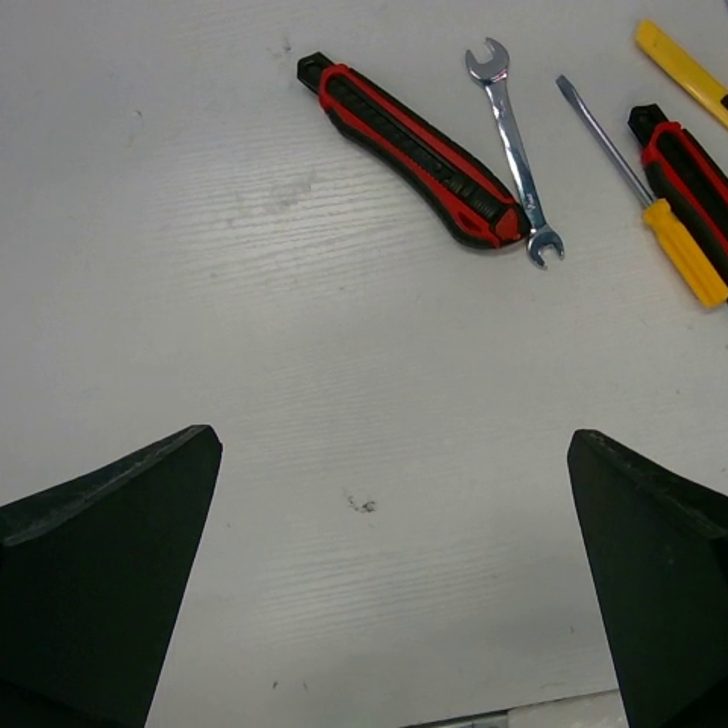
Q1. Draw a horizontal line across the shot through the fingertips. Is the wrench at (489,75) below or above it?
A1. above

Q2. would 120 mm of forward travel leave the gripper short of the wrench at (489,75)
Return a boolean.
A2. true

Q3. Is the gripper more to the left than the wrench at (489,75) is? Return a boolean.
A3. true

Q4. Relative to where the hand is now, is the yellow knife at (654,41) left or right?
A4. right

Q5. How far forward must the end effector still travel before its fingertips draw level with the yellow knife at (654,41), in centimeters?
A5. ~27.7 cm

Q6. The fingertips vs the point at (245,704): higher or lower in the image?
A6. higher

